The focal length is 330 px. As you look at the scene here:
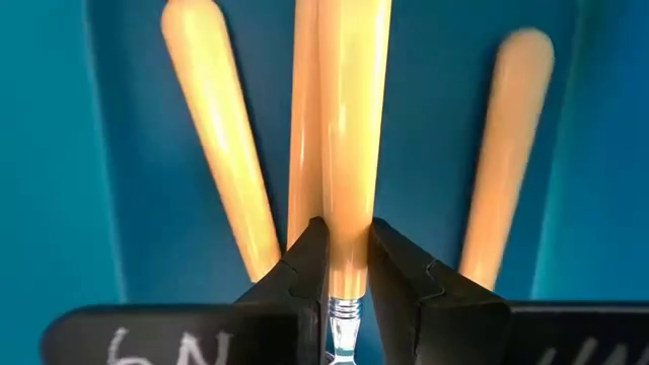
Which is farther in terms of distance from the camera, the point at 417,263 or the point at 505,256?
the point at 505,256

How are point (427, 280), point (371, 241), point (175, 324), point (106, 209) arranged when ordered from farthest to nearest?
point (106, 209) → point (371, 241) → point (427, 280) → point (175, 324)

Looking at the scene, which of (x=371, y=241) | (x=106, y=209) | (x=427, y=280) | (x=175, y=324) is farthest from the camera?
(x=106, y=209)

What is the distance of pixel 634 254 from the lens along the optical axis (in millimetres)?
97

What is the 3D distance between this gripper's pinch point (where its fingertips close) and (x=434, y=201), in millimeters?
37

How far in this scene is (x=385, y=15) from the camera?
0.266ft

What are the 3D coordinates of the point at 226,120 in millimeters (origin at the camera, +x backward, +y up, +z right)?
(-108, 19, -31)

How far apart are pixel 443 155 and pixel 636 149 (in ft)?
0.177

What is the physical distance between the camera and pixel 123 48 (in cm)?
11.1

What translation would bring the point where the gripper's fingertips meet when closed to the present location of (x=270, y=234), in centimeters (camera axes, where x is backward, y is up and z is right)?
(-1.1, -0.2, -3.0)

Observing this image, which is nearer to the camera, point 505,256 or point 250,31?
point 250,31

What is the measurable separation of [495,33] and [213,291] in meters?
0.142

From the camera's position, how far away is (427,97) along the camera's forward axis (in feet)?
0.384

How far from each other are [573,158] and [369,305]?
3.64 inches

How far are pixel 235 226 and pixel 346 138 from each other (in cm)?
5.5

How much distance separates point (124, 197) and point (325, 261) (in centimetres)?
8.7

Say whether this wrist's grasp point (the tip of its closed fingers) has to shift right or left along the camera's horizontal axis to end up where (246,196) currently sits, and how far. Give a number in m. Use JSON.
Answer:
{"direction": "left", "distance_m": 0.037}

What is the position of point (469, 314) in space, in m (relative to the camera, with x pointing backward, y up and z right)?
(-0.048, -0.020, 0.022)

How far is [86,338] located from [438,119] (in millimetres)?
114

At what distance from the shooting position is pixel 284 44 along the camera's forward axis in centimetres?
11.1

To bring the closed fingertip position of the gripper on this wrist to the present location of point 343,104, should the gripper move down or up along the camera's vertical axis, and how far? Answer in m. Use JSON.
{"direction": "up", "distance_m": 0.038}

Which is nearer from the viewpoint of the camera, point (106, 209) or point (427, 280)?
point (427, 280)

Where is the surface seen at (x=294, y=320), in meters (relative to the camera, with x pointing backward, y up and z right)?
(-0.035, -0.015, -0.003)

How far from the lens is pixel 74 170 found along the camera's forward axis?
0.357 ft

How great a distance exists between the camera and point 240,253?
122 millimetres

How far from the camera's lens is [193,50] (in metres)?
0.102

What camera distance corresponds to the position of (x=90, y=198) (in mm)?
116
